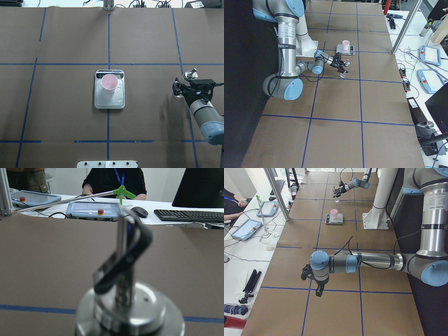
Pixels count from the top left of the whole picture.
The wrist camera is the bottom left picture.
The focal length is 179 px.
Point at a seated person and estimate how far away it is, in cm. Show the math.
Position in the image: (113, 179)
Edge pixels: (82, 184), (144, 184)
Apparent span = 144 - 82 = 62 px
Physical span ~ 55.3 cm
Depth = focal length * physical span / apparent span = 179 * 55.3 / 62 = 159.7 cm
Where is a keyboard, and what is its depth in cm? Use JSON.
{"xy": [193, 215], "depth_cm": 99.4}
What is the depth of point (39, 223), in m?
0.58
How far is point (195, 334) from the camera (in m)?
0.28
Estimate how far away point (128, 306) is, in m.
0.18
